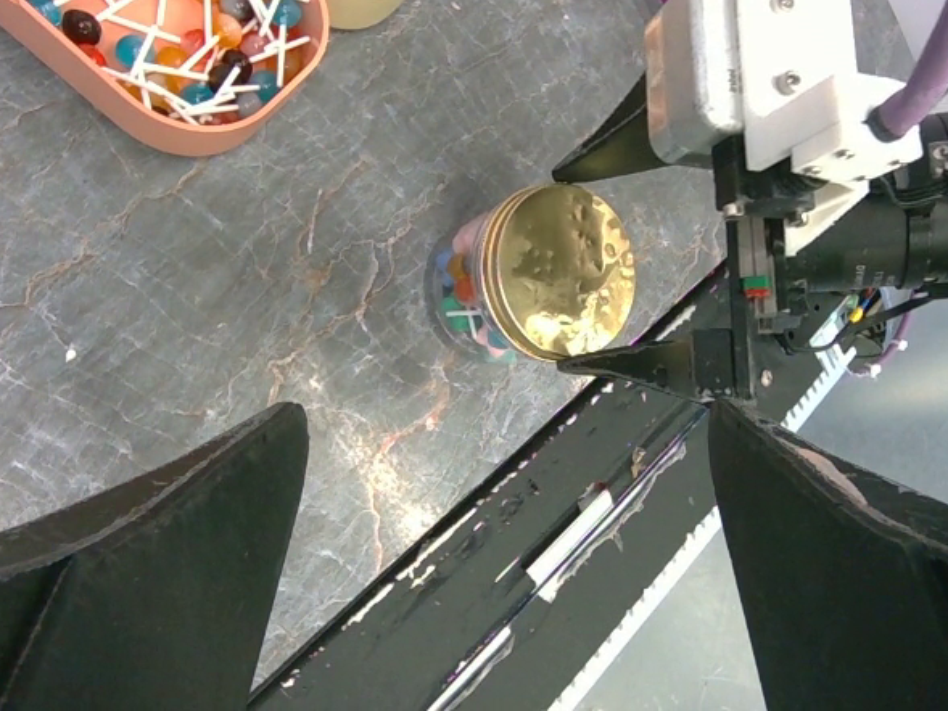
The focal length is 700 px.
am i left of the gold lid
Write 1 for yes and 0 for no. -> 1
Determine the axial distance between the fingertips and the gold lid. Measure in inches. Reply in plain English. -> About 5.8 inches, forward only.
